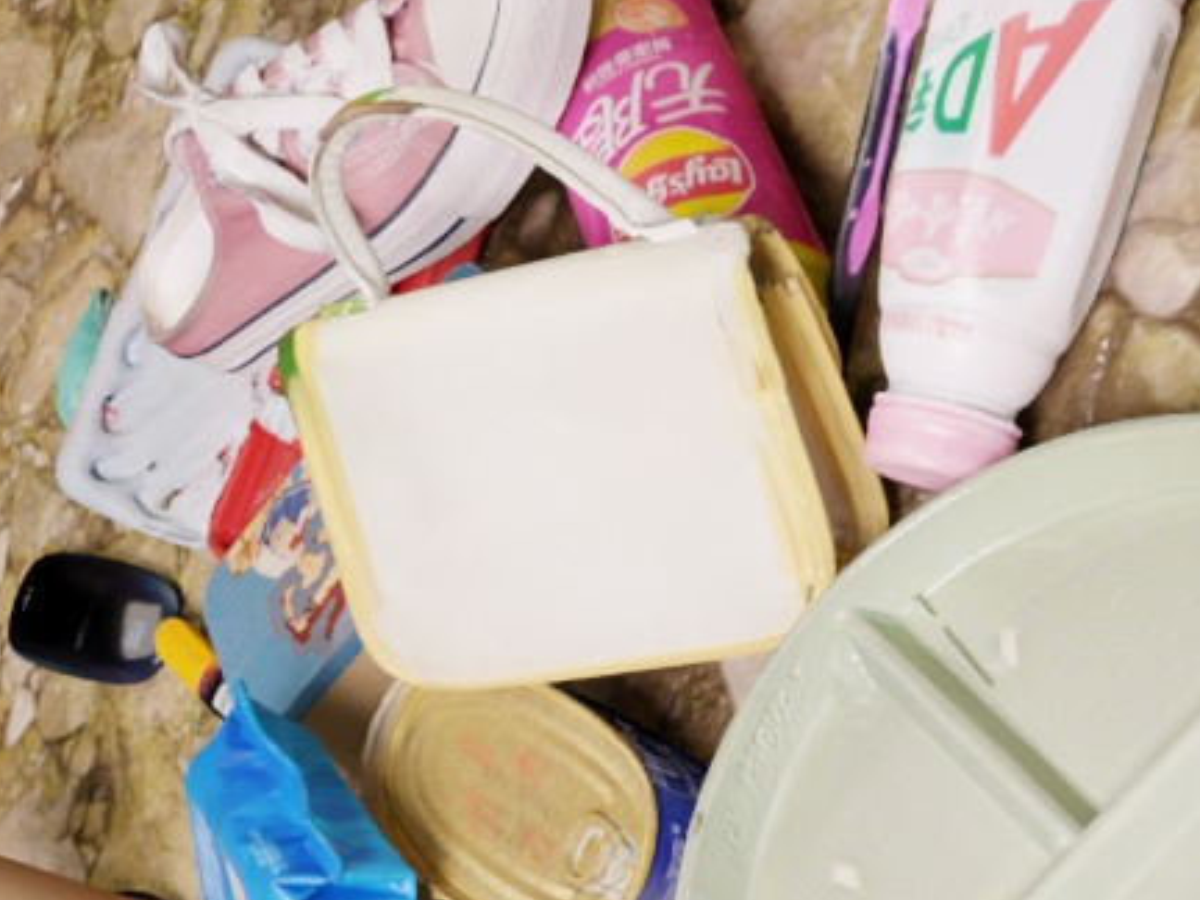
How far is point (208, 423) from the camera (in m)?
0.957
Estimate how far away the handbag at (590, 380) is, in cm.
74.0
